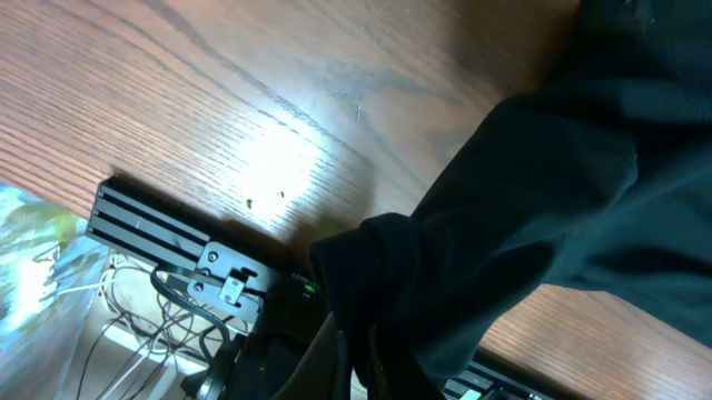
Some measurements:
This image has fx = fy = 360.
What's the 3D distance the spot at pixel column 136, row 29 to the spot at pixel column 29, row 366? [mm] Roughly is fine.
=> 1538 mm
Give me the direct distance from the spot at pixel column 349, row 90 to the spot at pixel column 194, row 113. [mm] Roughly is fine.
=> 133 mm
Estimate the distance between the camera and the spot at pixel column 392, row 187. [mm] Roughly is fine.
=> 322 mm
Distance of the spot at pixel column 136, row 29 from camera < 480 mm?
=> yes
What depth would a depth sensor at the camera report for the spot at pixel column 226, row 127? [mm] Roughly is fine.
=> 306 mm
